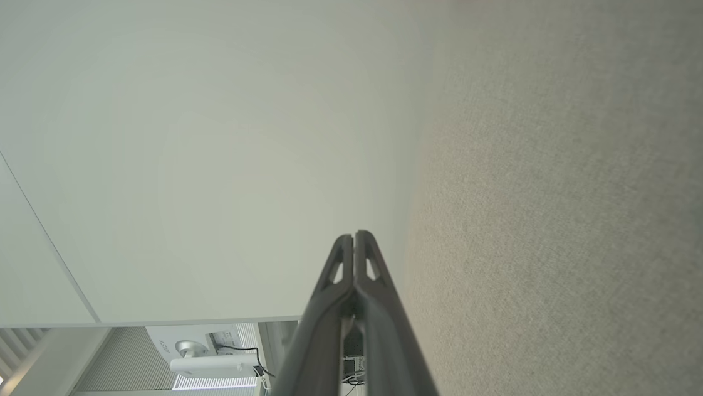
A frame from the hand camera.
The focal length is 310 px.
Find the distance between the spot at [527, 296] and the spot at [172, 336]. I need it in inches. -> My estimate is 54.2 inches.
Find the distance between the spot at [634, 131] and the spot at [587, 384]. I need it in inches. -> My estimate is 5.2 inches.
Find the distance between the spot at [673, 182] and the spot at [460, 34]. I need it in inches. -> My estimate is 9.4 inches.
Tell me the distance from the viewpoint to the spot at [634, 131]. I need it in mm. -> About 127 millimeters.
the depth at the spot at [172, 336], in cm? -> 118.9 centimeters from the camera.
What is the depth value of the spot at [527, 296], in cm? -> 20.2 centimeters, roughly.
